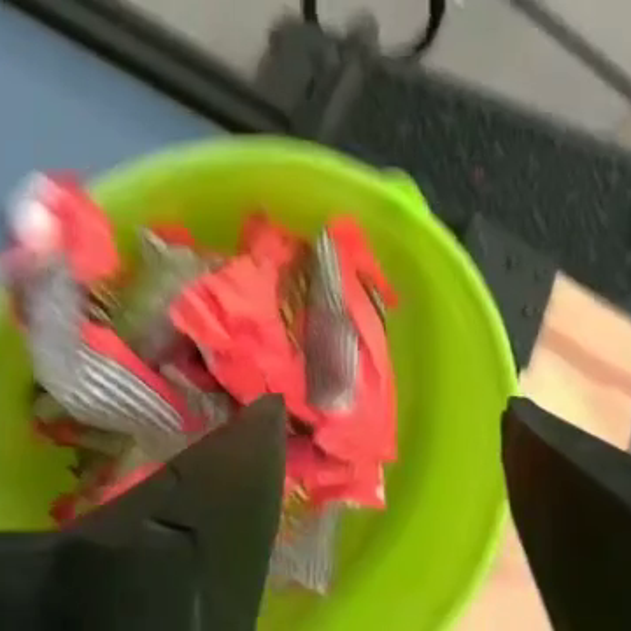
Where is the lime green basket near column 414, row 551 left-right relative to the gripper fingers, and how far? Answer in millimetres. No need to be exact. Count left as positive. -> -11
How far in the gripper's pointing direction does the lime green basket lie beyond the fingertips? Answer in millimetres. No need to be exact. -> 43
